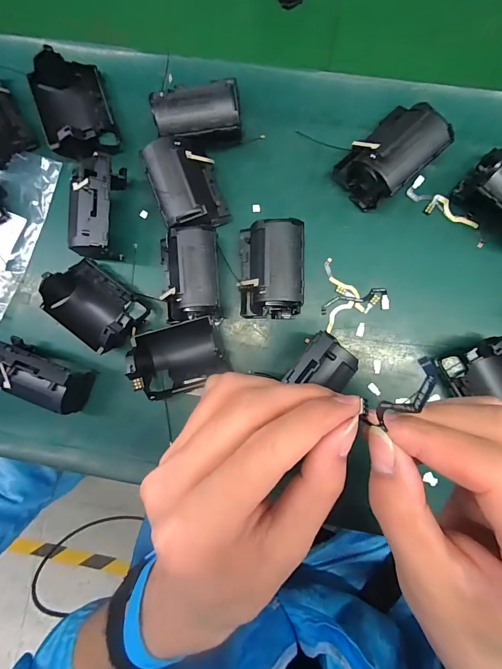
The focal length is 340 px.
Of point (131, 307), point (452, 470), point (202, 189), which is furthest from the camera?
point (131, 307)

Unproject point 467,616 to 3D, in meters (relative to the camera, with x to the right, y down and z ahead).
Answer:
(0.083, 0.108, 0.132)

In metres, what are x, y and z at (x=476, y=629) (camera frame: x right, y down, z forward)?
(0.086, 0.112, 0.131)

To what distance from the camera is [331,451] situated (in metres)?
0.139

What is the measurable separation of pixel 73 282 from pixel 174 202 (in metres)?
0.111

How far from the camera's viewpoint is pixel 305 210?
286 millimetres

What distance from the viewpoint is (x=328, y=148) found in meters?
0.284

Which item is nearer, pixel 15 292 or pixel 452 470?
pixel 452 470

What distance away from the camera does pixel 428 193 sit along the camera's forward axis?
0.279 metres

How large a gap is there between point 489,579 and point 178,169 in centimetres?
28.3

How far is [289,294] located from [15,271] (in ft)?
0.786

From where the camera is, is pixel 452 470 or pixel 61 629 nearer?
pixel 452 470

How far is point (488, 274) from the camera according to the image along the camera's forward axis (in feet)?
0.912

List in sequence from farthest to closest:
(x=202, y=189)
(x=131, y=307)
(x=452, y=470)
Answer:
(x=131, y=307) → (x=202, y=189) → (x=452, y=470)

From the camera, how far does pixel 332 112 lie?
0.918 ft

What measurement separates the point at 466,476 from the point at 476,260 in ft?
0.717

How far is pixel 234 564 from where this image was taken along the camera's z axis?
0.457 feet

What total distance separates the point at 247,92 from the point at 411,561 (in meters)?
0.331

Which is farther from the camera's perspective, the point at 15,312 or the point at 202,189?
the point at 15,312

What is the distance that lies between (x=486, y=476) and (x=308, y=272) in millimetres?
198

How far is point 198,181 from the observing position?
264 mm

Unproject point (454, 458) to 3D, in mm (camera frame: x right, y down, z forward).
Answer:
(73, 45, 123)

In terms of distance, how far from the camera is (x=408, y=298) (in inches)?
10.97
